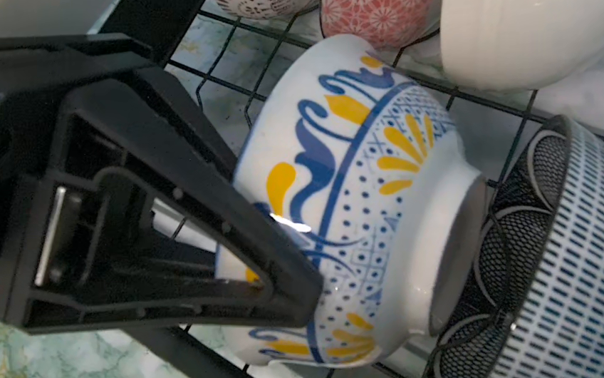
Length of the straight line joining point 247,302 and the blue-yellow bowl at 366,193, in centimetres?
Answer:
Roughly 4.5 centimetres.
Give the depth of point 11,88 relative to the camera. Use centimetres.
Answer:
I'd say 10.1 centimetres.
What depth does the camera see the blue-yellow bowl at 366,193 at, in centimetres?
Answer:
Around 13.9 centimetres.
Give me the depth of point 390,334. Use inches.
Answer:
6.1 inches.
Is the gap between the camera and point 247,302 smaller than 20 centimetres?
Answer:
Yes.
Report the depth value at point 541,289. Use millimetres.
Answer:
Somewhere near 126 millimetres.
